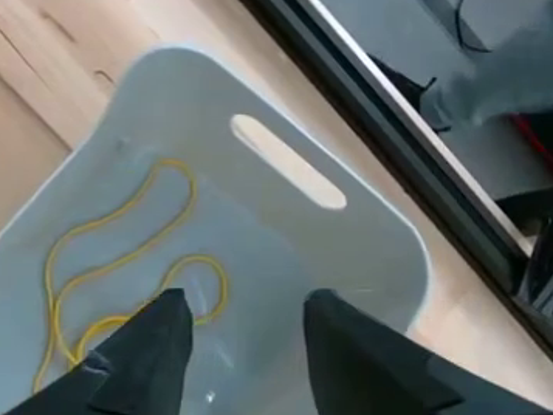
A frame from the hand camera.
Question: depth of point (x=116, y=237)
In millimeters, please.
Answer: Point (x=116, y=237) sits about 233 millimeters away.

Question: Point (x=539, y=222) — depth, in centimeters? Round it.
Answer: Looks like 31 centimeters.

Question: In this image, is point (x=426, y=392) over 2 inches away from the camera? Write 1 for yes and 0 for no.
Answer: 1

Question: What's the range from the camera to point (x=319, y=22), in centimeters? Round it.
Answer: Close to 29 centimeters.

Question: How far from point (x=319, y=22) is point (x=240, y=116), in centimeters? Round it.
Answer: The distance is about 11 centimeters.

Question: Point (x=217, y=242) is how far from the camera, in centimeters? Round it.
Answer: It's about 25 centimeters away.

